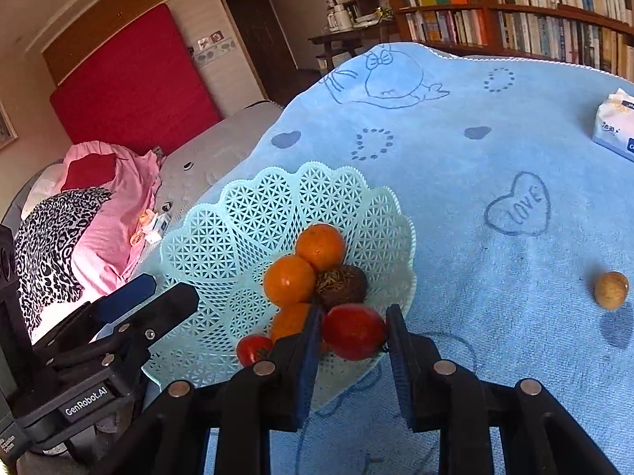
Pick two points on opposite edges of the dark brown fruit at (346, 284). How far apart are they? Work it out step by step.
True span ≈ 3.6 cm
Edge pixels: (315, 292), (366, 280)
Span in the image = sqrt((366 - 315)^2 + (292 - 280)^2) = 52 px
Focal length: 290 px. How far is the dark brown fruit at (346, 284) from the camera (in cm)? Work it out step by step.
Depth = focal length * true span / span in the image = 290 * 3.6 / 52 = 20.1 cm
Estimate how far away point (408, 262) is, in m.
0.17
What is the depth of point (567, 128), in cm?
25.3
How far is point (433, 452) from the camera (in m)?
0.12
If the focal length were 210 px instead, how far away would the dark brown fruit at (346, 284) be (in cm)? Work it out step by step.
Depth = focal length * true span / span in the image = 210 * 3.6 / 52 = 14.5 cm
